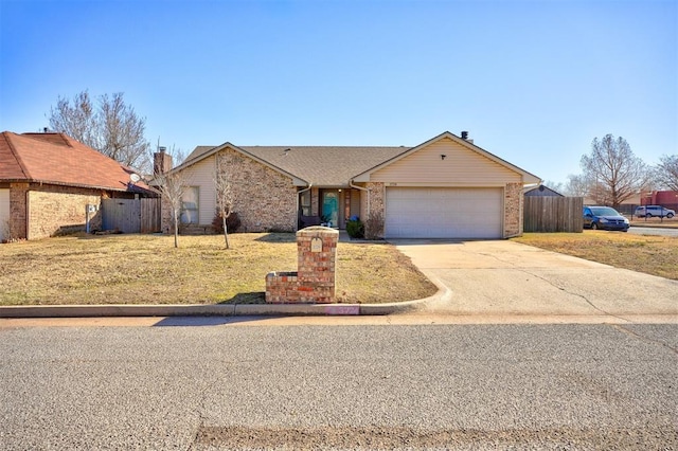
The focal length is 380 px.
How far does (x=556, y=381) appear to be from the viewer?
3641mm

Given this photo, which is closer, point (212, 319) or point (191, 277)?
point (212, 319)

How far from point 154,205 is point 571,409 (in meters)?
21.0

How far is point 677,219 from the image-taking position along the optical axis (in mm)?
41562

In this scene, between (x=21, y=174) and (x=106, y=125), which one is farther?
(x=106, y=125)

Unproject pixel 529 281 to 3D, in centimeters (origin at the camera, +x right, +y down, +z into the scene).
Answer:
(406, 119, 820)

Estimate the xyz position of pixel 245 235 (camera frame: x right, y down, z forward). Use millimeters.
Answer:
(-4323, 464, 17719)

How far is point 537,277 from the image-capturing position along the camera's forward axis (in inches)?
336

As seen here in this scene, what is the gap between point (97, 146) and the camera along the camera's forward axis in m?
34.7

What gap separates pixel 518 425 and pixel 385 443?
41.5 inches

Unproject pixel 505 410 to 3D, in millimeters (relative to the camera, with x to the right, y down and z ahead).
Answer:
(1355, 1501, 3121)

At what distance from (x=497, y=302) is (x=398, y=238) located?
1049 centimetres

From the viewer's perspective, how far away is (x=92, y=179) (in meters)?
20.0

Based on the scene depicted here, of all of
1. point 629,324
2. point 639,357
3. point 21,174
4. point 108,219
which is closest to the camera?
point 639,357

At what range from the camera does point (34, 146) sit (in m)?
18.9

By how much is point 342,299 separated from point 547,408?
143 inches

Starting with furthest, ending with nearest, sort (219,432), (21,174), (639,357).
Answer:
(21,174), (639,357), (219,432)

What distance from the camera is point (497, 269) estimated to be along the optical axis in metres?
9.56

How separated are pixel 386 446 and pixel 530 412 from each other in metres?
1.28

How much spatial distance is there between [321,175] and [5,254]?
14390mm

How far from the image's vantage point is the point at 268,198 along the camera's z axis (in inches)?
757

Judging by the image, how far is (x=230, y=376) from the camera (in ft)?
12.4

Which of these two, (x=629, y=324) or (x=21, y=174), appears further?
(x=21, y=174)
